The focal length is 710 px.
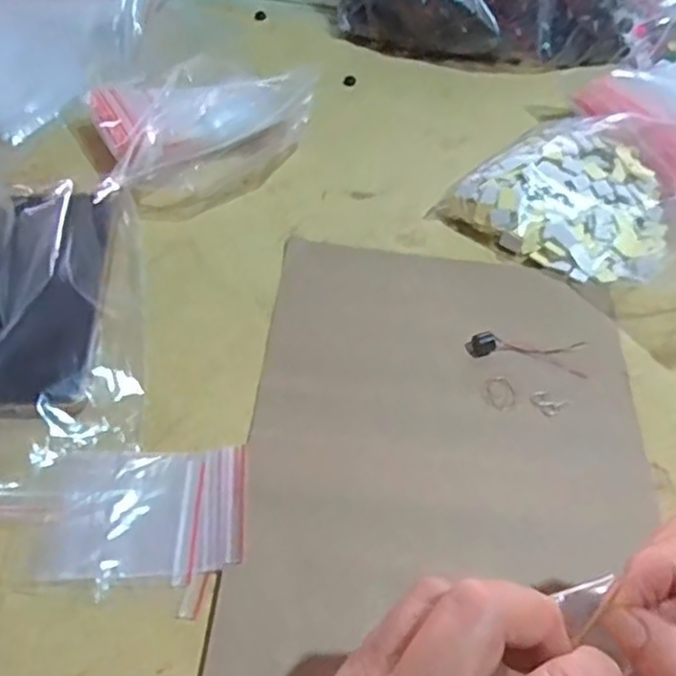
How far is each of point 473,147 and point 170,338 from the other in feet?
0.888

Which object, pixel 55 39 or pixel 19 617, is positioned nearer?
pixel 19 617

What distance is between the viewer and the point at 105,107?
1.578 feet

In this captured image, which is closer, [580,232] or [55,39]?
[580,232]

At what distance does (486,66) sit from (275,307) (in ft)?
1.112

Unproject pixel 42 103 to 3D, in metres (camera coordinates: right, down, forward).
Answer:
(-0.214, -0.170, 0.515)

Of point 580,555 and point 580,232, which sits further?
point 580,232

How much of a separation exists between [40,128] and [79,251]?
0.522ft

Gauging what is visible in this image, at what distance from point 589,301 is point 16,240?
34.7cm

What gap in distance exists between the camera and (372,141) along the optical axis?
53.0 centimetres

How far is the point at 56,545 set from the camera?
312 mm

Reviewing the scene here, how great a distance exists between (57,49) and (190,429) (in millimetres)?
351

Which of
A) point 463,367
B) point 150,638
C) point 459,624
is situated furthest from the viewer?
point 463,367

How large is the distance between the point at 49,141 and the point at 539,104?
384mm

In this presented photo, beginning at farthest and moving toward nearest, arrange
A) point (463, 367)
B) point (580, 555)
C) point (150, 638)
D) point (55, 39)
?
point (55, 39)
point (463, 367)
point (580, 555)
point (150, 638)

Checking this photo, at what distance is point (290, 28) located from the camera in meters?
0.627

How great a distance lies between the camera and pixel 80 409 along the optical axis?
354 mm

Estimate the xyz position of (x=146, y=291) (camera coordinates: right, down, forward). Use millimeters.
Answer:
(-112, -27, 416)

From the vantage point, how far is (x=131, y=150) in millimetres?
442

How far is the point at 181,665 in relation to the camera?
0.289 metres

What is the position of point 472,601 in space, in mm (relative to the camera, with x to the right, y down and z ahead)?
(39, 77, 206)

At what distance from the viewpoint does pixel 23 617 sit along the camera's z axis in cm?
29.6

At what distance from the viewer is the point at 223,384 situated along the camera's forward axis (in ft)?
1.250
